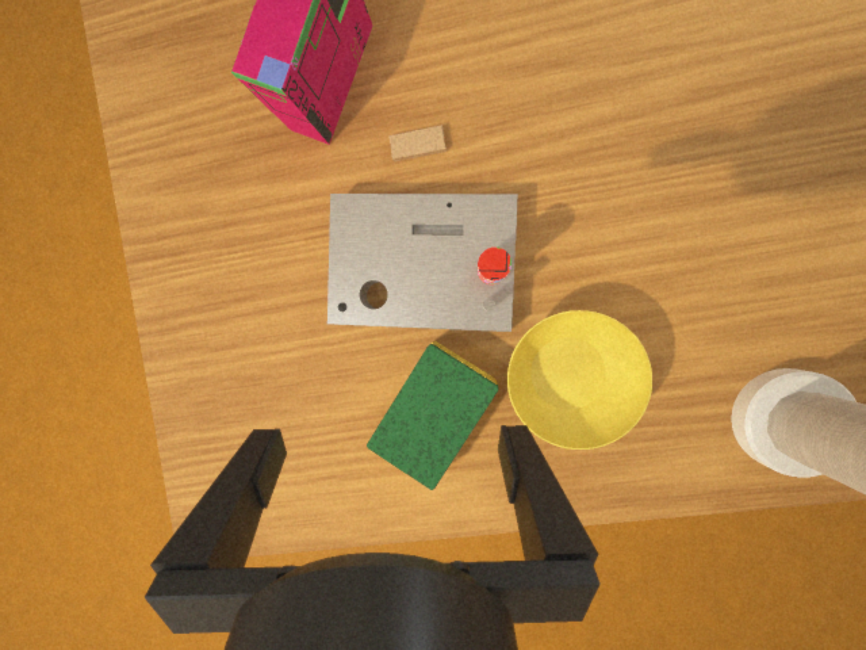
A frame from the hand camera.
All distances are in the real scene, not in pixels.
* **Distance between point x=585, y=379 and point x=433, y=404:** 142 millimetres
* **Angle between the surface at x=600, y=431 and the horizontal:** 60°
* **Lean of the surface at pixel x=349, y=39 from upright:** 0°
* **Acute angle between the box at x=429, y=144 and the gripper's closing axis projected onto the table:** 8°
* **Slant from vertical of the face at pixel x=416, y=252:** 90°
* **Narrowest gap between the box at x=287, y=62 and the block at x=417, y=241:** 55 millimetres
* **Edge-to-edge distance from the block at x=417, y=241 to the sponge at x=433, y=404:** 13 millimetres
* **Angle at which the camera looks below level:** 83°
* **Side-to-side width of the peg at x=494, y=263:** 25 millimetres
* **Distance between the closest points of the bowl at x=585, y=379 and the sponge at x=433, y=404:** 8 millimetres
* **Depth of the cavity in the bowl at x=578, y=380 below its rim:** 36 millimetres
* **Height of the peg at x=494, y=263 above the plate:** 48 millimetres
